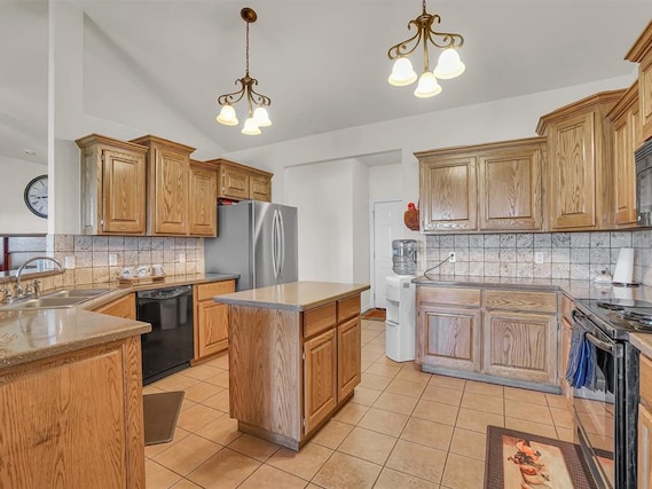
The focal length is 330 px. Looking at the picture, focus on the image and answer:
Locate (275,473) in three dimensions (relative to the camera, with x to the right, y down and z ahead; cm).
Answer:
(-27, 122, 173)

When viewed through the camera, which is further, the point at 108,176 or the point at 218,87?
the point at 218,87

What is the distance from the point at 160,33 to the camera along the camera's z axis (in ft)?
10.1

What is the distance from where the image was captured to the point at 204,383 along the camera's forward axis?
2.87 m

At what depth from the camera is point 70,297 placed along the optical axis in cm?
231

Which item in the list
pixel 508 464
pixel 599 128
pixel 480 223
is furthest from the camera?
pixel 480 223

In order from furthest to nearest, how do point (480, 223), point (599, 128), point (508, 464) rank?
point (480, 223)
point (599, 128)
point (508, 464)

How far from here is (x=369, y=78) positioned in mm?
3383

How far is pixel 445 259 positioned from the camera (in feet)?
11.7

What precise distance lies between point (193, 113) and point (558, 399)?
4.81 meters

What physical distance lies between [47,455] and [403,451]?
5.56ft

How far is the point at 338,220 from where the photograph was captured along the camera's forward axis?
17.6 ft

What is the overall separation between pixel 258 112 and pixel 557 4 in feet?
7.73

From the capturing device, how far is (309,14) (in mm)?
2787

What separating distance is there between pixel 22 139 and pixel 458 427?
21.3 feet

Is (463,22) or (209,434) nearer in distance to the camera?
(209,434)

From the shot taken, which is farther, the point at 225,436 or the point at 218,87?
the point at 218,87

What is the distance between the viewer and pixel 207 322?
334cm

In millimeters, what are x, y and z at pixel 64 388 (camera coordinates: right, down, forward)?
(-898, 496, 1109)

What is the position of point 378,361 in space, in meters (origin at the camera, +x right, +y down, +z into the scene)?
(0.55, 1.22, 3.39)

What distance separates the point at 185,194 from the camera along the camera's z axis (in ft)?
11.4

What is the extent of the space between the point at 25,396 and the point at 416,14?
3.33 m

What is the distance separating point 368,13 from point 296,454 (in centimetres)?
331
